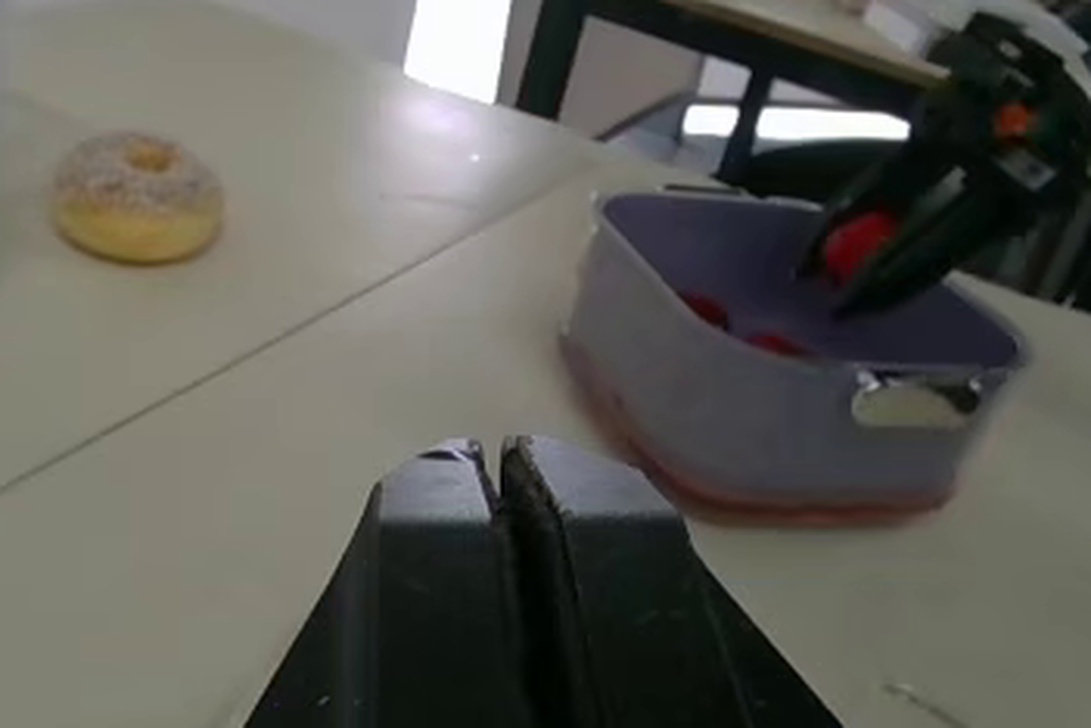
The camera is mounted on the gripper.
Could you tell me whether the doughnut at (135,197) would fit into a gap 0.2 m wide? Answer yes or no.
Yes.
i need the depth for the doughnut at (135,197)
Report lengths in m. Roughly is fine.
Estimated at 0.52 m.
